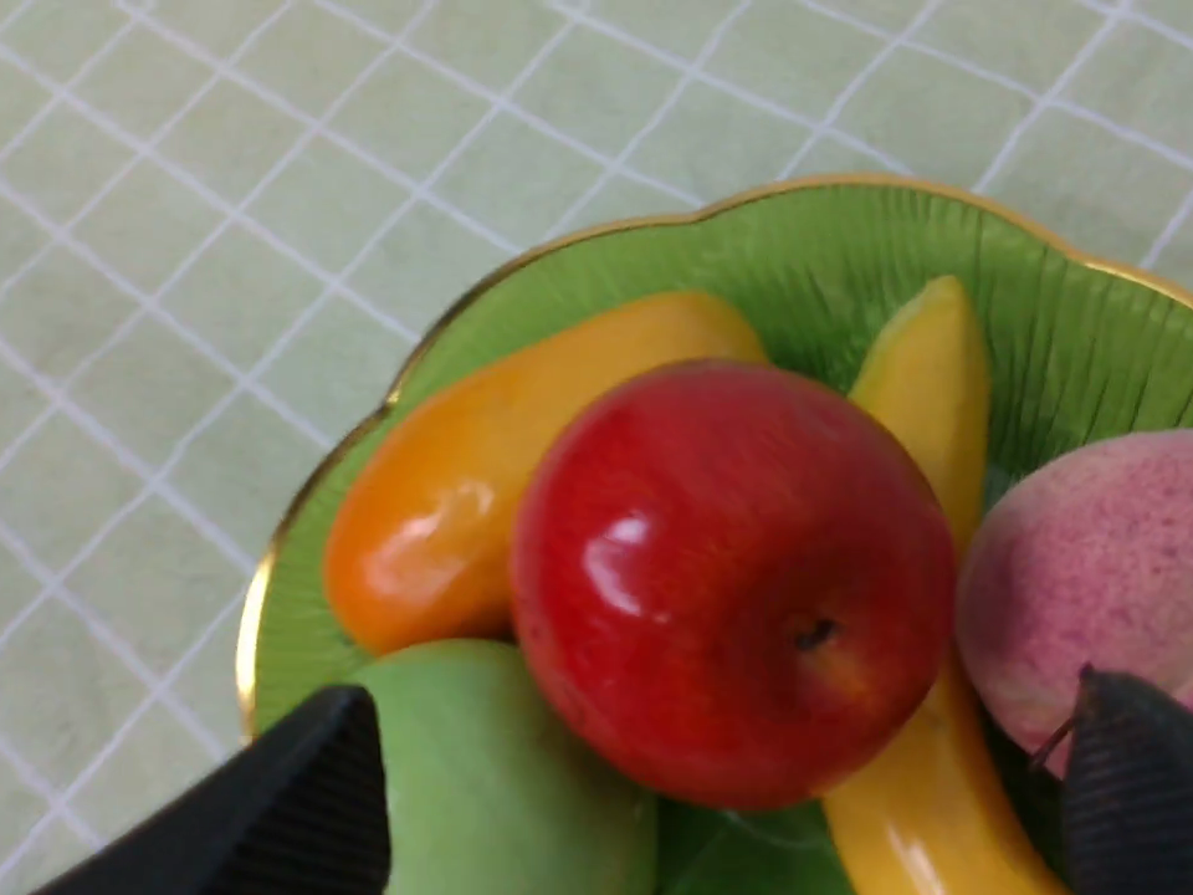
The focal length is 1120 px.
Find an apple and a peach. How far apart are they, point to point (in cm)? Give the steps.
Apple: at (735, 542), depth ≈ 17.9 cm
Peach: at (1187, 561), depth ≈ 19.7 cm
Offset in the image plane ≈ 8.0 cm
Depth offset = 19.7 − 17.9 = 1.8 cm
Distance = √(offset in the image plane² + depth offset²) = √(8.0² + 1.8²) = 8.2 cm
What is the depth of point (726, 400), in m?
0.193
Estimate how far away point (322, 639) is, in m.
0.266
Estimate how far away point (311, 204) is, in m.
0.362
